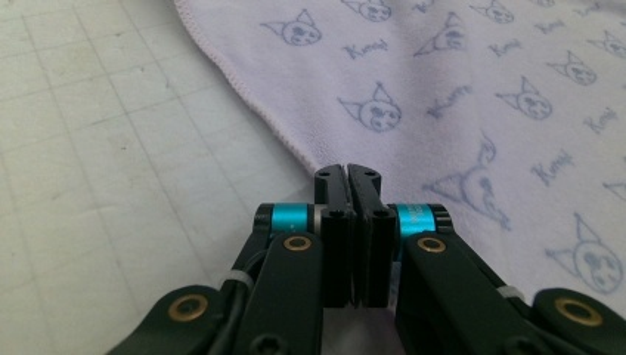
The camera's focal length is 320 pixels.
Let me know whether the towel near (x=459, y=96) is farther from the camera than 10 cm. yes
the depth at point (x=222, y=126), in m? I'd say 0.127 m.
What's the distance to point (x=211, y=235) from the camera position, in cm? Its depth is about 10.4 cm.
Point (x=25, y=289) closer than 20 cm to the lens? yes
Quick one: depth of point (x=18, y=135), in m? About 0.110 m.
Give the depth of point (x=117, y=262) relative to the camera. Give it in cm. Its depth is about 9.4 cm.
